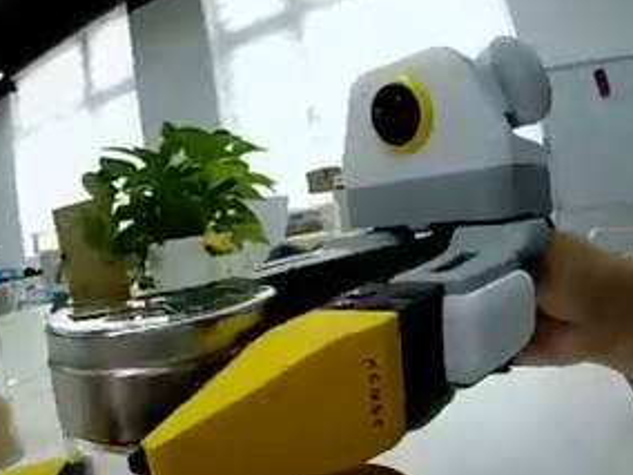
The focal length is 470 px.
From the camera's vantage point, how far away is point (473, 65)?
5.92 inches

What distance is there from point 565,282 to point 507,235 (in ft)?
0.147

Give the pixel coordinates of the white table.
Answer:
[582,462]

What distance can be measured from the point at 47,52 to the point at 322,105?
8.516 ft

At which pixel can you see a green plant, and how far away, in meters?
[181,190], 0.867 meters

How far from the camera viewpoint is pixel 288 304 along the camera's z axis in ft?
0.485

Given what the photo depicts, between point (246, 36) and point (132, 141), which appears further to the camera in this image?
point (132, 141)

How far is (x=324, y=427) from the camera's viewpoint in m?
0.073

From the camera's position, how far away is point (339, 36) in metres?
2.406

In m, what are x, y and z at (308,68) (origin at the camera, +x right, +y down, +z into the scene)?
(-0.010, -0.934, 2.497)

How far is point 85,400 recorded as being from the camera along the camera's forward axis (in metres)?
0.079

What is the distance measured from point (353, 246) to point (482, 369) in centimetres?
8.3

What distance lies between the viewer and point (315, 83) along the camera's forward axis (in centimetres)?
249.5

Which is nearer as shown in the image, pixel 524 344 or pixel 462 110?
pixel 524 344

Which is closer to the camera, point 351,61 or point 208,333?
point 208,333

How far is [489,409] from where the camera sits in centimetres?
28.4

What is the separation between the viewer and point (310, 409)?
0.071 m

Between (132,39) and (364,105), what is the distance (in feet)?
10.847

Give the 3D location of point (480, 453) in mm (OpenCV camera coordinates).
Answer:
(97, 115, 230)
